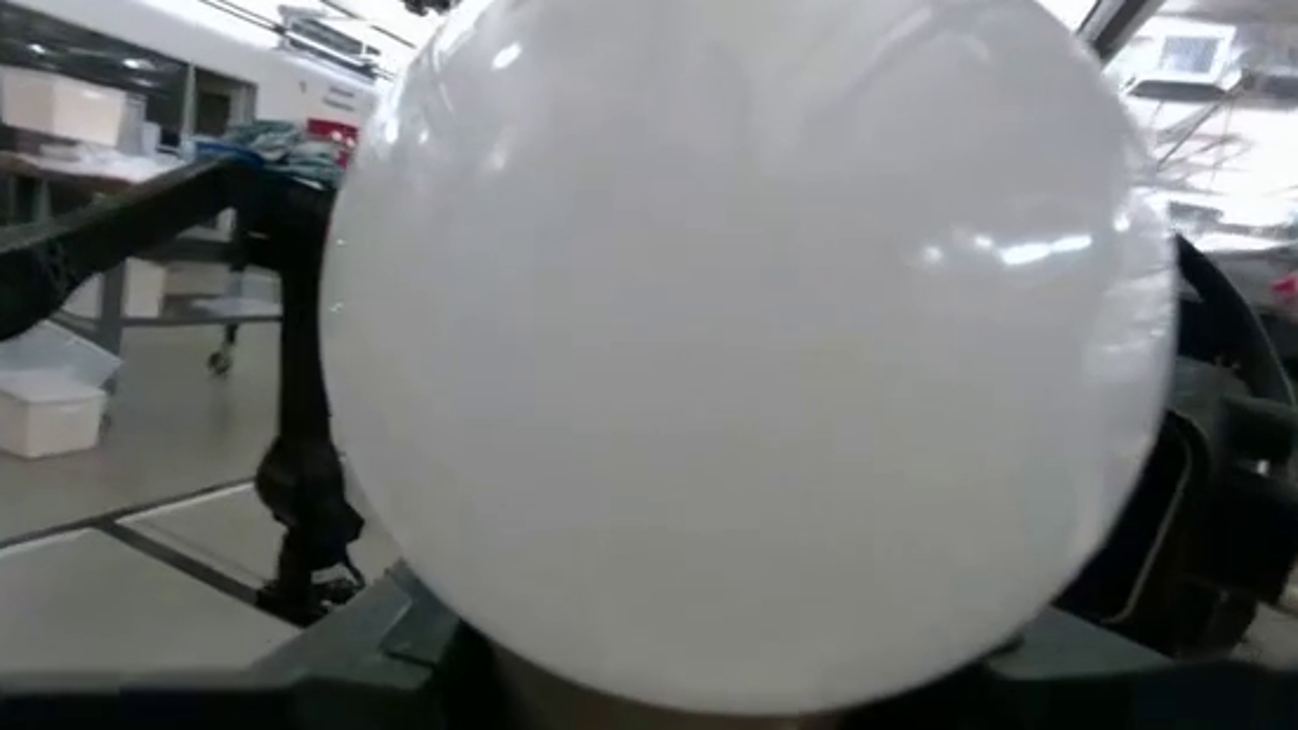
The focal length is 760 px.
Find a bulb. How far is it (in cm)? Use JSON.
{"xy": [747, 319], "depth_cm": 5.5}
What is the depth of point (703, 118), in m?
0.056
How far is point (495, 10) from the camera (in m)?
0.063
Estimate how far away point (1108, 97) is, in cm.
6.1
